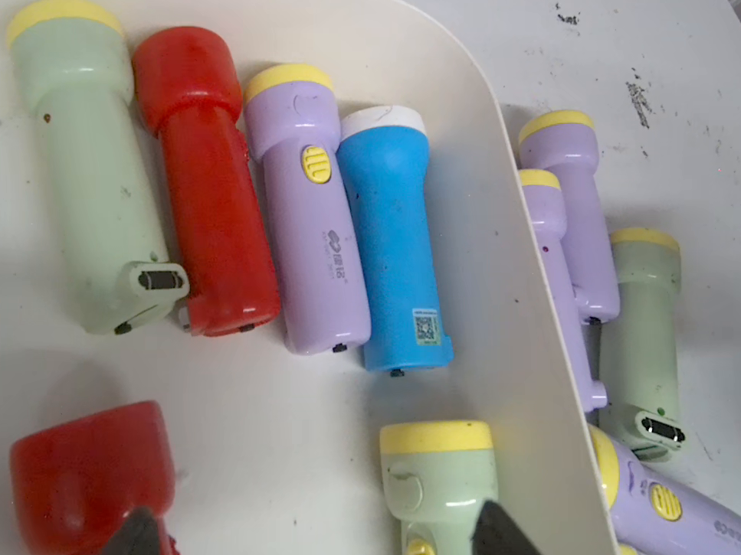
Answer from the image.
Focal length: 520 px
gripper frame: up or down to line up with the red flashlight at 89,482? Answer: Down
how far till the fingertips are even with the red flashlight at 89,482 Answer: Approximately 4.0 cm
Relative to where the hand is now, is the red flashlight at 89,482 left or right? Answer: Left
